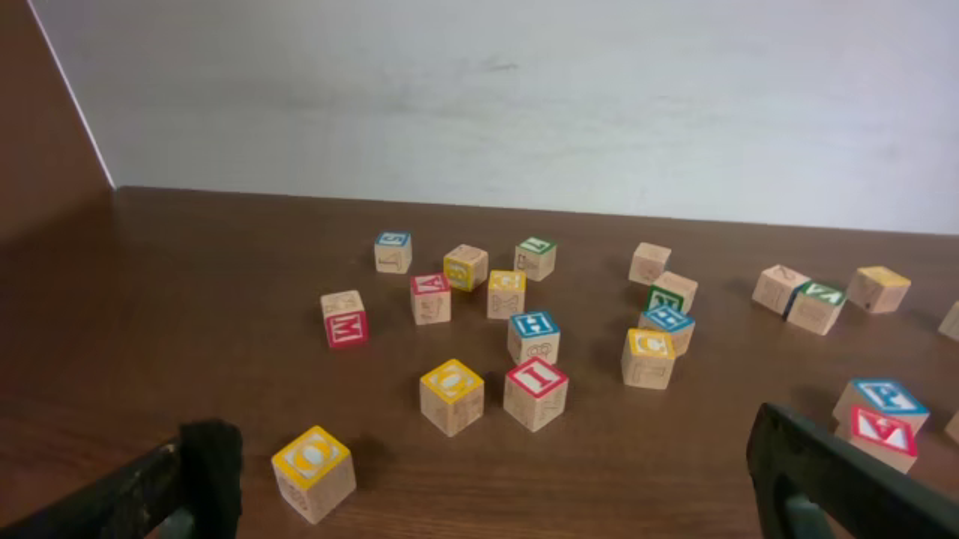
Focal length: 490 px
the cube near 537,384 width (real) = 4 cm
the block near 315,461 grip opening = 4 cm
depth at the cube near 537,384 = 31 cm
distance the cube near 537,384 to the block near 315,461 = 14 cm
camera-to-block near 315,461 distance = 25 cm
